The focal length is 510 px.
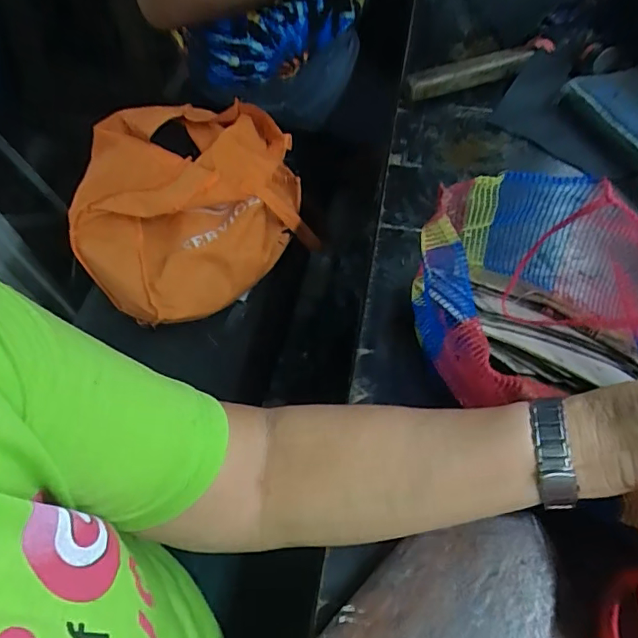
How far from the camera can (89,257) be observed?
0.673 m

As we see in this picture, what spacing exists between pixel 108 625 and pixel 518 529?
9.61 inches

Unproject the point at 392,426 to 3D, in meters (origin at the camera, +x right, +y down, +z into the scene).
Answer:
(0.044, 0.064, 0.303)

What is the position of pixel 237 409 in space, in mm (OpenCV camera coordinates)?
(-52, 57, 326)

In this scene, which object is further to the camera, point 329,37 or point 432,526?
point 329,37

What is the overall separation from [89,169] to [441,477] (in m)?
0.721

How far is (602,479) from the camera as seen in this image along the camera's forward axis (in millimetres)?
268

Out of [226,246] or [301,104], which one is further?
[301,104]

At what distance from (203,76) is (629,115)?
0.680 metres

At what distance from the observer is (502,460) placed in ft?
0.905

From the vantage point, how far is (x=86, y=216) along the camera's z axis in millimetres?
689

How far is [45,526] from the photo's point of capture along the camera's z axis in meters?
0.201

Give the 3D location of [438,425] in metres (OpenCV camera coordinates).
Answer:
(0.070, 0.062, 0.300)

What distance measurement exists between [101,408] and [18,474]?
4.3 cm

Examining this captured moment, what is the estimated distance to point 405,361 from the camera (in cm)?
40.9

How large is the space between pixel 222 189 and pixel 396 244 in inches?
11.79

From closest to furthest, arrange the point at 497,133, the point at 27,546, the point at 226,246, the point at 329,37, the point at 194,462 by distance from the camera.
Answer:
the point at 27,546, the point at 194,462, the point at 497,133, the point at 226,246, the point at 329,37

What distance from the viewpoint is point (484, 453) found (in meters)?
0.280

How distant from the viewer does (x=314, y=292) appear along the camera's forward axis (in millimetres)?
1277

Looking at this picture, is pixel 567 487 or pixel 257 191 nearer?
pixel 567 487

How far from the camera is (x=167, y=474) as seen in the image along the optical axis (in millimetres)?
256

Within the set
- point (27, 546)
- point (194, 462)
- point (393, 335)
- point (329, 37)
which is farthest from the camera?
point (329, 37)

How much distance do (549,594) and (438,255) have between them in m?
0.244
